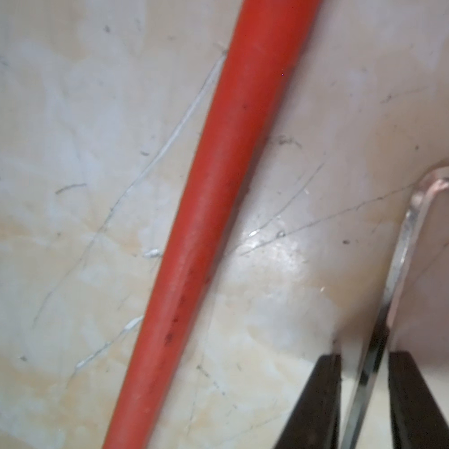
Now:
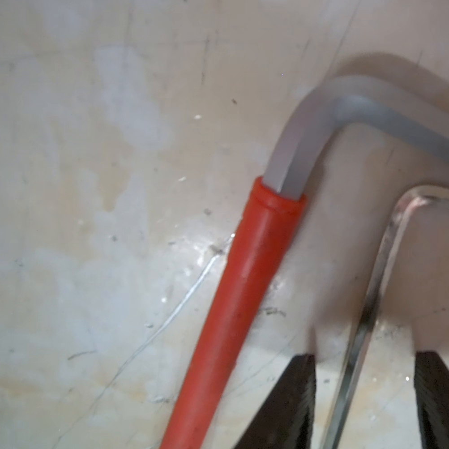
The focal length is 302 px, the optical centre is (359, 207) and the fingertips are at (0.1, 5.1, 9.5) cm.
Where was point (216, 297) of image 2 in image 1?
[218, 94]
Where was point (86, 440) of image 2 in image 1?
[76, 300]
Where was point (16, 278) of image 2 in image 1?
[0, 82]
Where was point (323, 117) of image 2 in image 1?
out of view
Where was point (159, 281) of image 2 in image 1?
[157, 92]
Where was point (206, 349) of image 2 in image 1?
[202, 173]
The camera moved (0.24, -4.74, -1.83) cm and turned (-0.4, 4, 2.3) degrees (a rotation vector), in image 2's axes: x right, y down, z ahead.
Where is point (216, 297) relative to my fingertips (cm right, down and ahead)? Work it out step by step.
Match in image 1: (218, 94)
Lens distortion: small
Corrected for the turn = (218, 94) rotated by (0.4, -4, -2.3) degrees = (186, 94)
Shift in y = 94 - 297 = -203 px
Pixels from centre = 94 - 207 = -113 px
Depth = (focal length * move down - pixels from centre * move ahead) / shift = (302 * (-4.74) - (-113) * (-1.83)) / (-203) = (-1431.48 - 206.79) / (-203) = -1638.27 / (-203) = 8.1 cm
Right of the camera = (x - centre x) * depth / focal length = (216 - 359) * 8.1 / 302 = -3.8 cm
Down from the camera = (y - centre y) * depth / focal length = (297 - 207) * 8.1 / 302 = 2.4 cm
Offset = (right, down, depth) - fingertips = (-3.8, 2.4, 8.1) - (0.1, 5.1, 9.5) = (-3.9, -2.7, -1.4) cm
Between the fingers? no
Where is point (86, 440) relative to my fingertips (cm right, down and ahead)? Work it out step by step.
Match in image 1: (76, 300)
Lens distortion: small, but non-square pixels can throw off triangulation
Depth by eye ~ 10.9 cm
Right of the camera ~ -9.9 cm
Down from the camera ~ 7.9 cm
Offset = (right, down, depth) - fingertips = (-9.9, 7.9, 10.9) - (0.1, 5.1, 9.5) = (-10.0, 2.8, 1.4) cm
Between the fingers? no
